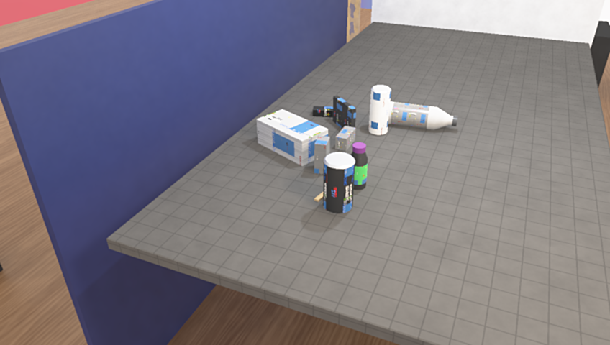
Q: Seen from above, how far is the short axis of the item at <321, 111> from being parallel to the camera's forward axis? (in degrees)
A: about 8 degrees
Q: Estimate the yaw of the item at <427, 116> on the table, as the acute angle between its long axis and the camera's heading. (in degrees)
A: about 71 degrees
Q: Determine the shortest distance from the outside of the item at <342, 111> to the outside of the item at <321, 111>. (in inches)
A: about 0.8 inches
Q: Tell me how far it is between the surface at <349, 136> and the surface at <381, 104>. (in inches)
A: about 5.1 inches
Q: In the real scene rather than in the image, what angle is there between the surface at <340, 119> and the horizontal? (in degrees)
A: about 90 degrees
